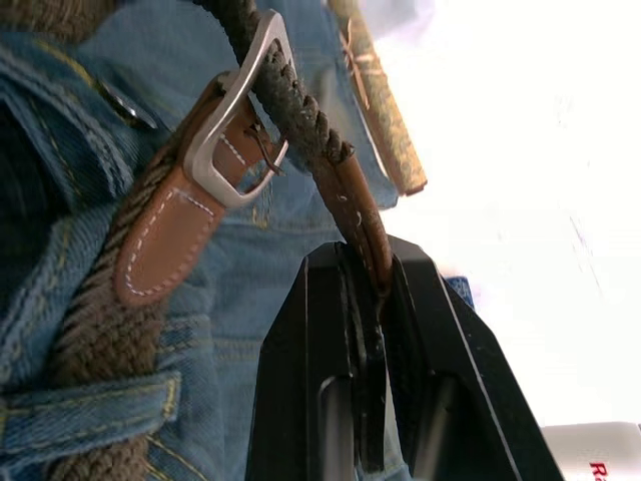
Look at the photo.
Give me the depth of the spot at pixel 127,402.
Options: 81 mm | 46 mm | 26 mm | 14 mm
81 mm
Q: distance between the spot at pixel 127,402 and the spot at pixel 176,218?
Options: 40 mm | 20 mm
40 mm
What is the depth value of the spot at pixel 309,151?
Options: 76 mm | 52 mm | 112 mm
76 mm
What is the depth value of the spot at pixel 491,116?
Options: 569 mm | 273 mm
569 mm
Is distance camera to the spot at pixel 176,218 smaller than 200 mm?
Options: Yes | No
Yes
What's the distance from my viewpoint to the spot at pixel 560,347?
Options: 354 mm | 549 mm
549 mm
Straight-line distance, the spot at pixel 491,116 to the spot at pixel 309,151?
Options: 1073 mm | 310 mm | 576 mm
576 mm
